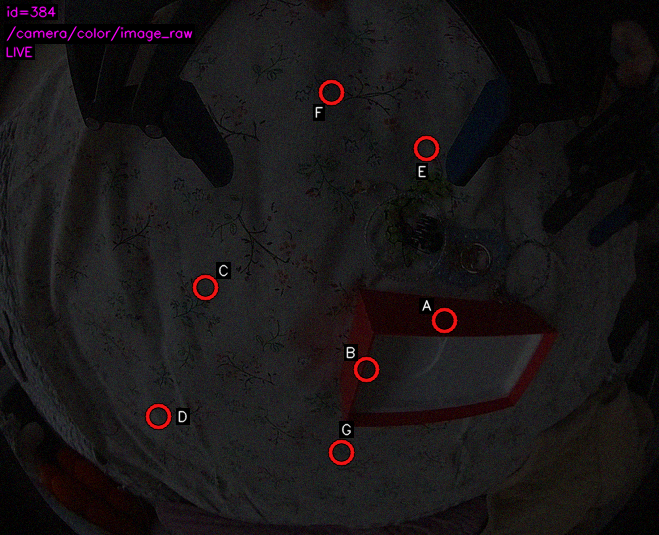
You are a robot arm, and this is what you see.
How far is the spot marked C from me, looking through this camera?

17.4 centimeters

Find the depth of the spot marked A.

15.6 centimeters

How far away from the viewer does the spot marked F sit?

14.3 centimeters

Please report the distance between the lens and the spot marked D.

20.1 centimeters

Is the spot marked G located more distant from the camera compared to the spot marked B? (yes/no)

yes

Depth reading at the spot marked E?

16.2 centimeters

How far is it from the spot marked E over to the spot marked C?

19.4 centimeters

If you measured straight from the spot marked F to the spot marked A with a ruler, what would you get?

17.1 centimeters

